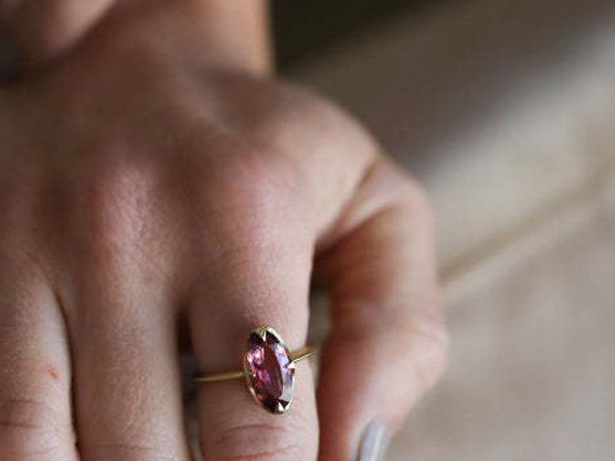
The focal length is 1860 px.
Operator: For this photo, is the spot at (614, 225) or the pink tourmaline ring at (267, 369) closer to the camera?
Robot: The pink tourmaline ring at (267, 369).
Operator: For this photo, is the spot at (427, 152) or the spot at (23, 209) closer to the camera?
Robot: The spot at (23, 209).
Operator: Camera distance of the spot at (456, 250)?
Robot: About 33.0 cm.
